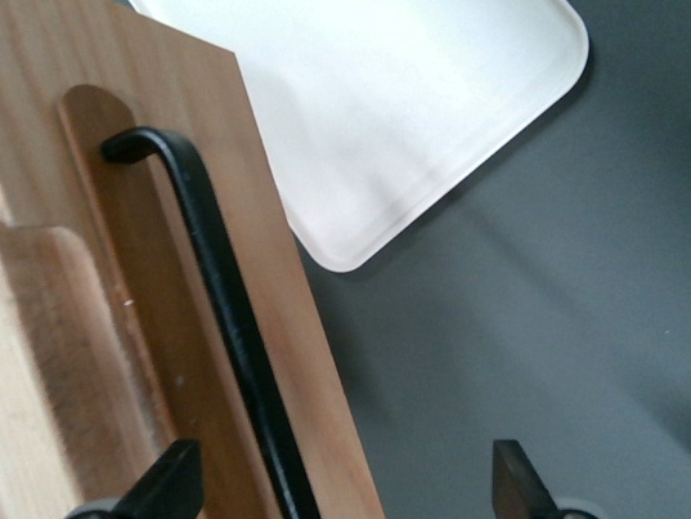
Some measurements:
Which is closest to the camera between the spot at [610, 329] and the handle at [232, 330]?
handle at [232, 330]
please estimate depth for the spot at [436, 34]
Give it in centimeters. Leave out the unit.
38.2
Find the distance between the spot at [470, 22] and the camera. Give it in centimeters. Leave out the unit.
37.0
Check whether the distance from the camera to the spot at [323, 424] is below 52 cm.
Yes.
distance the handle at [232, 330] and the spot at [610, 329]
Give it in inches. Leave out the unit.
12.2
